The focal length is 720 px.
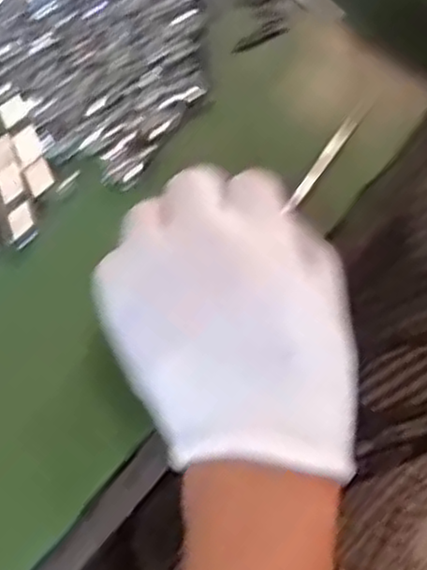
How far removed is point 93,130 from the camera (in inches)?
13.49

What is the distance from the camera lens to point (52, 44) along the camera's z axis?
35.2 centimetres

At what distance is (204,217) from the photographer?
27.2 centimetres

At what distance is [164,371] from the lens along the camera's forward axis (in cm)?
26.7

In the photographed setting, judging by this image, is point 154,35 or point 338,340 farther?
point 154,35

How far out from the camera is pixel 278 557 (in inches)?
10.47

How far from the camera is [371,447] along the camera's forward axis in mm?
460

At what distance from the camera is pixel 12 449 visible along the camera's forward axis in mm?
342

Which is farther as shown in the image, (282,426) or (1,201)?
(1,201)

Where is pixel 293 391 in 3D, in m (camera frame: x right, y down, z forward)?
(0.029, 0.038, 0.260)

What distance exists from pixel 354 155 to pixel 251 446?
168 mm

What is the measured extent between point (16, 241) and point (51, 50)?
0.329 ft

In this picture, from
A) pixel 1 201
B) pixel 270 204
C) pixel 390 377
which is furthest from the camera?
pixel 390 377

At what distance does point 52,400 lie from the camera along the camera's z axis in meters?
0.351

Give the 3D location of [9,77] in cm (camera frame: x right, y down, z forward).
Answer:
(-10.1, -10.3, 35.0)

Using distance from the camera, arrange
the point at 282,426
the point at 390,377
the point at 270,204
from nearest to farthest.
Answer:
the point at 282,426 → the point at 270,204 → the point at 390,377

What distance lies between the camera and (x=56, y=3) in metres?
0.355

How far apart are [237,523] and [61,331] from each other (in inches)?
5.32

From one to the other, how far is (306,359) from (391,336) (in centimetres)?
21.9

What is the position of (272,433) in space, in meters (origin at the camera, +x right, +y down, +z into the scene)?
(0.020, 0.052, 0.252)

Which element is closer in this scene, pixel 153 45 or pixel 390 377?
pixel 153 45

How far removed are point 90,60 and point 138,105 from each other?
33 millimetres

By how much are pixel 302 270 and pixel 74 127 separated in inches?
5.45
